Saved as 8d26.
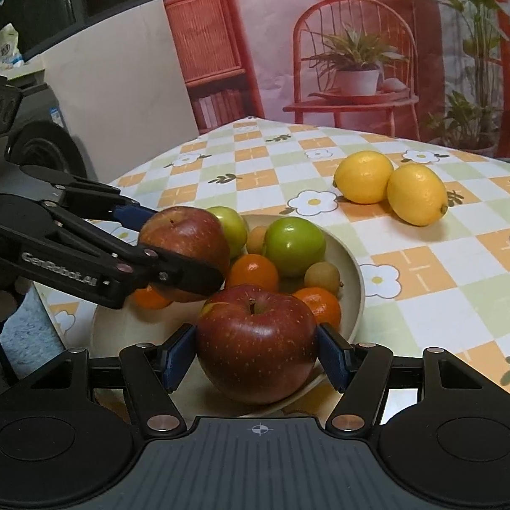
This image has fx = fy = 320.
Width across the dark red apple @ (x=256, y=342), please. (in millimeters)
50mm

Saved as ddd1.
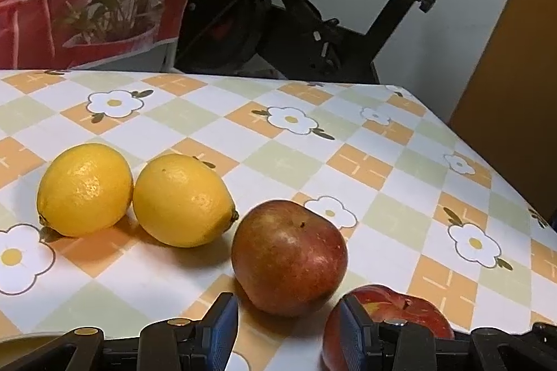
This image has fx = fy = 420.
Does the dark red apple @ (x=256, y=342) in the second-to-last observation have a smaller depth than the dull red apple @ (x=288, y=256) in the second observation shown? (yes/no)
Yes

